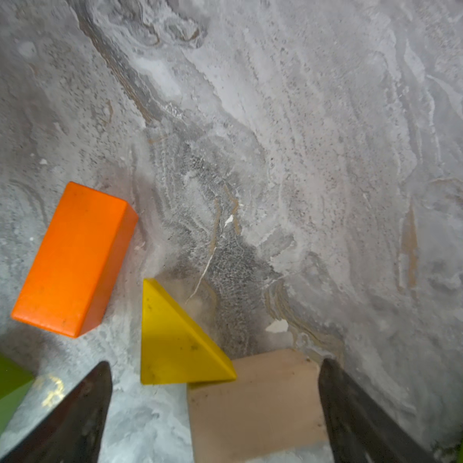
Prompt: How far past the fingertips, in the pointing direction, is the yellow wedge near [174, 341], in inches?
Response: 0.6 in

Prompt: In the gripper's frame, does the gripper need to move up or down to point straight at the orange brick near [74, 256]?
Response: Up

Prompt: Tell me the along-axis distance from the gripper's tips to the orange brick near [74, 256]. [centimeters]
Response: 3.1 cm

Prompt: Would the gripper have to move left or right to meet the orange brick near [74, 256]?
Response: Left

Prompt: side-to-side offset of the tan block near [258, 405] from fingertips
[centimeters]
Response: Right 1.7 cm

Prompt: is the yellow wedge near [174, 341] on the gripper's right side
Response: No

